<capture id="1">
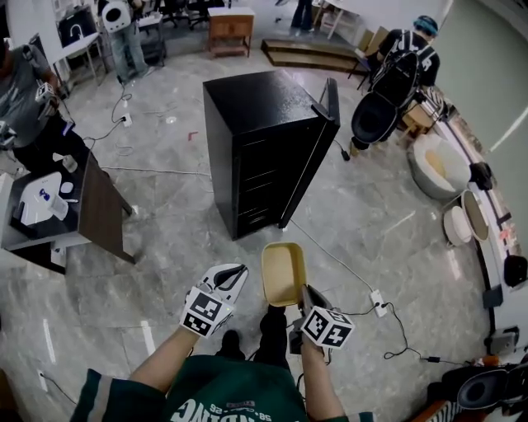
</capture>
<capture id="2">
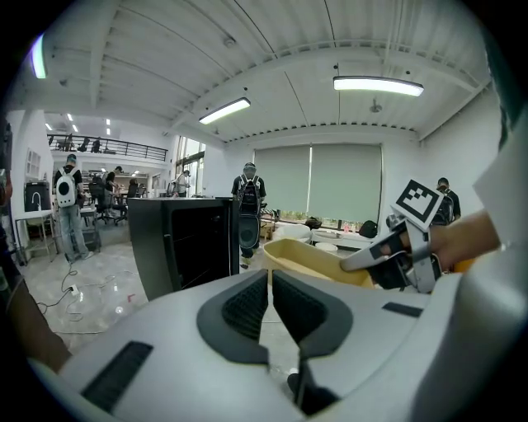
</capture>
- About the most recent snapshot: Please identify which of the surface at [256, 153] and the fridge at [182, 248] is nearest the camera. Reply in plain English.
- Going with the fridge at [182, 248].
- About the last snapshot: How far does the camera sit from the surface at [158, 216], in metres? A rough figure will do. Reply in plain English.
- 0.3 m or so.
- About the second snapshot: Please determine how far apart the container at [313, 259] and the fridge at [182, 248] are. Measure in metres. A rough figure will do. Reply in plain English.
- Around 0.5 m.
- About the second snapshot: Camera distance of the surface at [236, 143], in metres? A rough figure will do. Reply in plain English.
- About 3.7 m from the camera.
